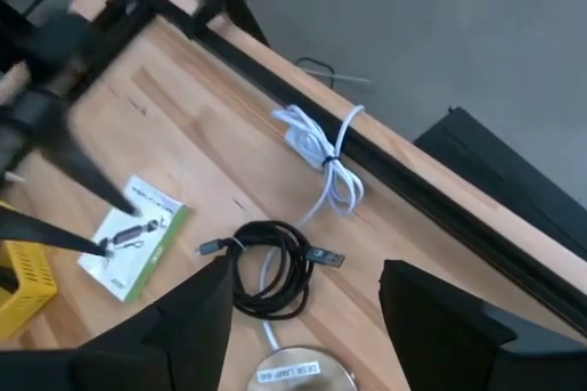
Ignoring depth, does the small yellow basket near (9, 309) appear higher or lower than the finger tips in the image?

Lower.

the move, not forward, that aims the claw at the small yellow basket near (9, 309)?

Left by 29.7 cm, down by 18.5 cm.

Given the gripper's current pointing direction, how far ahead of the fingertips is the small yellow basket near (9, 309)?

23.2 cm.

